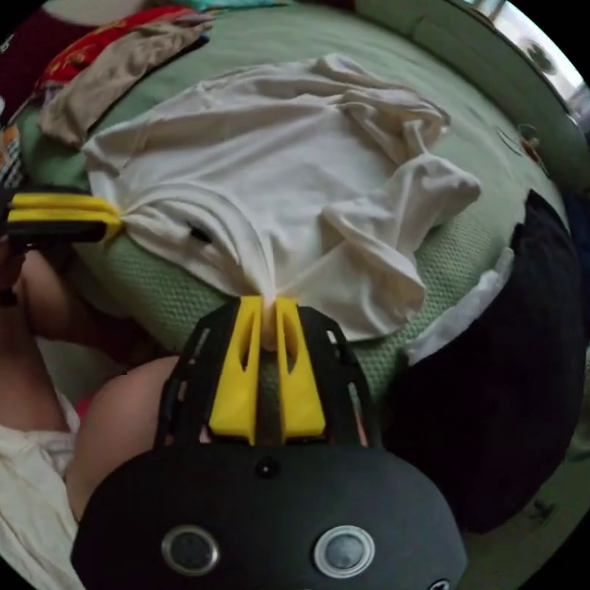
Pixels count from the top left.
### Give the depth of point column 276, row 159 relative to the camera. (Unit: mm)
208 mm

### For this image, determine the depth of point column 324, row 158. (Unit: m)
0.212 m

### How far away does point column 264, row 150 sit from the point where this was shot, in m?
0.207 m

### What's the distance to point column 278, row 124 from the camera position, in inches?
8.1 in

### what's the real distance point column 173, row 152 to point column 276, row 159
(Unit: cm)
13.1 cm

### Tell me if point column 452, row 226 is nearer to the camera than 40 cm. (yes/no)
Yes

